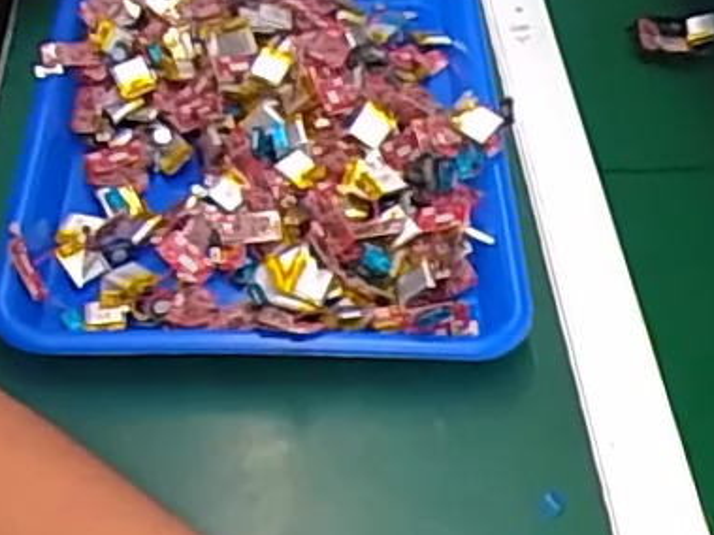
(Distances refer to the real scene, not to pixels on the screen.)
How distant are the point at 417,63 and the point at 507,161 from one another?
97mm

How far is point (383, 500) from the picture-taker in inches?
18.21

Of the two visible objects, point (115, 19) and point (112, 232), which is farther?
point (115, 19)

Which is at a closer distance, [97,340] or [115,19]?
[97,340]

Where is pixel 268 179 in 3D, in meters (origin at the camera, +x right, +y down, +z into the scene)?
(-0.045, -0.044, 0.537)

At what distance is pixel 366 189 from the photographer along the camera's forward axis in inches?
20.88

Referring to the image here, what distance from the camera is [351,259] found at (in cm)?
50.3

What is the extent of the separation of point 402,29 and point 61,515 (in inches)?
15.08

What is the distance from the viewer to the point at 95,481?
1.292ft

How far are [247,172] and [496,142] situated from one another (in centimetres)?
13.0

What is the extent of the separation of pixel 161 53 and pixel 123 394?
0.684 ft

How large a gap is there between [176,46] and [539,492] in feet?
1.016

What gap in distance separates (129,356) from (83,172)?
130 millimetres

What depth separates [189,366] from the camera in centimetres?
47.4

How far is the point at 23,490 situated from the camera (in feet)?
1.246

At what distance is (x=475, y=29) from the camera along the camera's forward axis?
2.198 ft

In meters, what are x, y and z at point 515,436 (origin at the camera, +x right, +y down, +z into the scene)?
(0.071, 0.075, 0.479)

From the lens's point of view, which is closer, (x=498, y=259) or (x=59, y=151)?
(x=498, y=259)

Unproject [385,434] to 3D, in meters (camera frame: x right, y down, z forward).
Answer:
(0.013, 0.075, 0.481)

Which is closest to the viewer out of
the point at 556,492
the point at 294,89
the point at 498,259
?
the point at 556,492

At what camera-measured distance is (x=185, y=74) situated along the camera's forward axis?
0.585 m

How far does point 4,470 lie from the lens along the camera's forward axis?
384 mm

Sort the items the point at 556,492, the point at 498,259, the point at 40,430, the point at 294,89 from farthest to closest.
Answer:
the point at 294,89 > the point at 498,259 > the point at 556,492 > the point at 40,430
